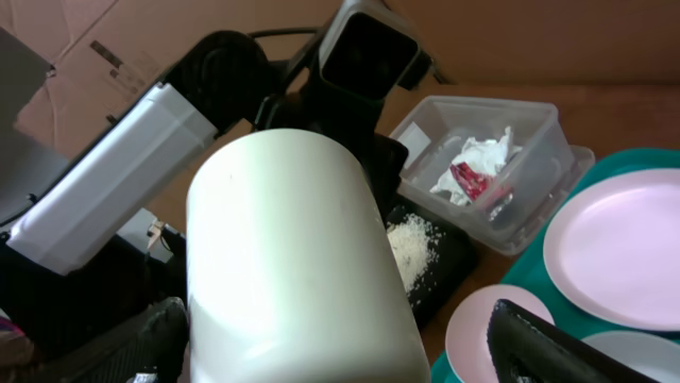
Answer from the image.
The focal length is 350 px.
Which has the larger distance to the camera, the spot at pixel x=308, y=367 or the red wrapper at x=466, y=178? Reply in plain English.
Between the spot at pixel x=308, y=367 and the red wrapper at x=466, y=178, the one lying at greater depth is the red wrapper at x=466, y=178.
